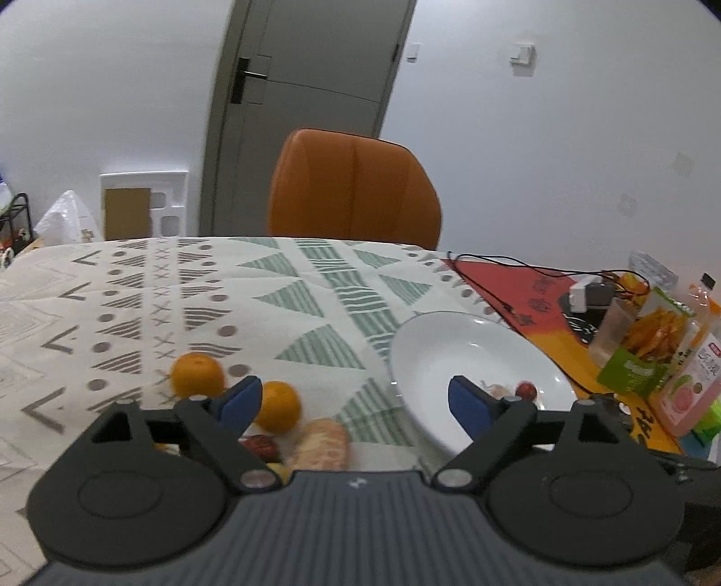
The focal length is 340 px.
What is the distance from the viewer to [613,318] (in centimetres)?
38.7

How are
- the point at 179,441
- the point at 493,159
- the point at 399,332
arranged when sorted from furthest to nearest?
the point at 493,159 > the point at 399,332 > the point at 179,441

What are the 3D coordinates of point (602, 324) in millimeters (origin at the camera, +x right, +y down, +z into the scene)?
(371, 31, 413)

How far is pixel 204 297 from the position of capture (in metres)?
0.314

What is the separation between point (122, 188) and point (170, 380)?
1428mm

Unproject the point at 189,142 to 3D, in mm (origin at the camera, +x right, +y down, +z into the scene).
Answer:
(-739, -711, 1237)

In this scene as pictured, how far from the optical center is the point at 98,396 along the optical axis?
0.186 m

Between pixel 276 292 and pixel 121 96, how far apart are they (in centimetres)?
140.5

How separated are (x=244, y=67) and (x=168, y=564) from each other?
62.90 inches

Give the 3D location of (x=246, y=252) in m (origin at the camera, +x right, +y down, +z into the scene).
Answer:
(-0.143, -0.066, 0.418)

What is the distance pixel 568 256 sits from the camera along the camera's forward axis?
745 millimetres

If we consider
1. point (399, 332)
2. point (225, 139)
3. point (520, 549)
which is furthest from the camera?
point (225, 139)

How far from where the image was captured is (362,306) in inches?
14.73

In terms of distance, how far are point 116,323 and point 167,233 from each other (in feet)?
4.466

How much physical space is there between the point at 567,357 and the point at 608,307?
22.1 cm

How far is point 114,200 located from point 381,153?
1.203 metres

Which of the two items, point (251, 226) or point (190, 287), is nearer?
point (190, 287)

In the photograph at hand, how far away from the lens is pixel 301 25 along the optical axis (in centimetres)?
110.8

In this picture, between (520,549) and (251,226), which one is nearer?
(520,549)

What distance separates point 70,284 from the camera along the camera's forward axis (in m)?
0.273

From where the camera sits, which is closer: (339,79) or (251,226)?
(339,79)

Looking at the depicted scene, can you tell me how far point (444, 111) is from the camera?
1134 millimetres

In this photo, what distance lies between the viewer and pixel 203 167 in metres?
1.325
